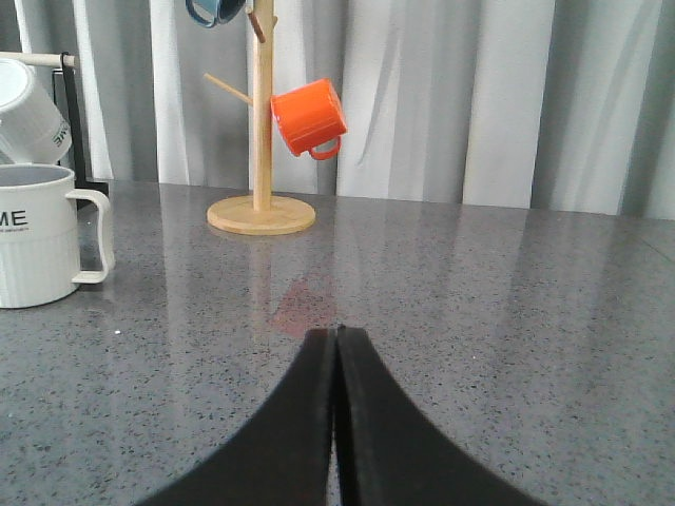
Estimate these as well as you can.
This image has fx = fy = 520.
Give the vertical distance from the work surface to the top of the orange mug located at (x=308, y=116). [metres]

around 0.160 m

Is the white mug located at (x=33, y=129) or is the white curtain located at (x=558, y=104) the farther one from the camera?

the white curtain

